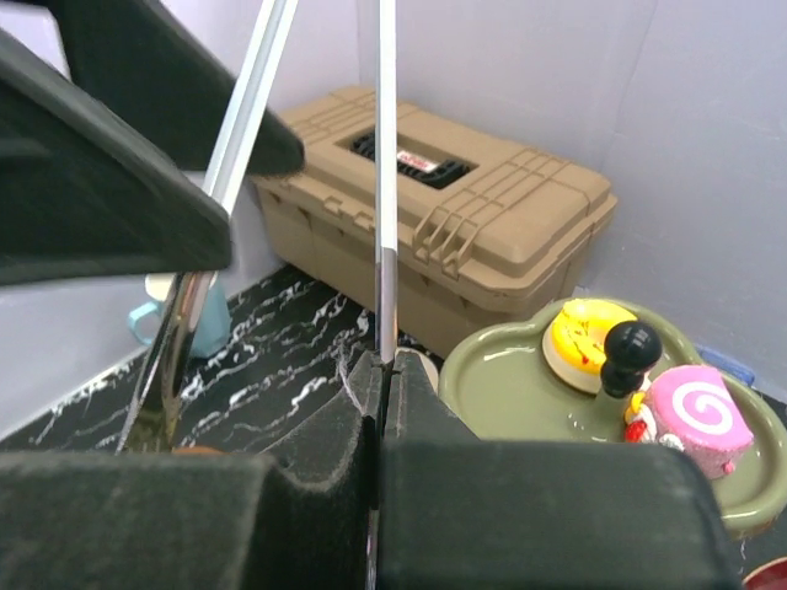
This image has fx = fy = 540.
**What sign is the black knob seen at (632, 338)'s horizontal offset from centre if rightward counts as positive, negative or positive?
[A] negative [B] positive**
[B] positive

**If the photo were flipped vertically, which side would the yellow donut seen at (588, 316) be on, left or right?
[A] right [B] left**
[A] right

